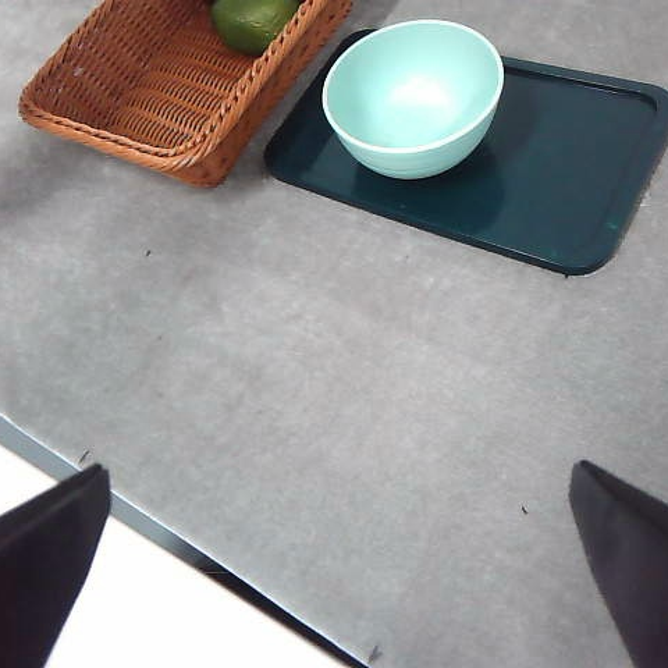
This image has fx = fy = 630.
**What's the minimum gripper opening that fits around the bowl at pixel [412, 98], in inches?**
Roughly 5 in.

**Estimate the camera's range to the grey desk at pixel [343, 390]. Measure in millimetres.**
391 mm.

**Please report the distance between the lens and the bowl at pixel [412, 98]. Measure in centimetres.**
About 47 cm.

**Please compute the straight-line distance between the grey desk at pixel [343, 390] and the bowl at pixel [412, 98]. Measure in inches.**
roughly 9 in

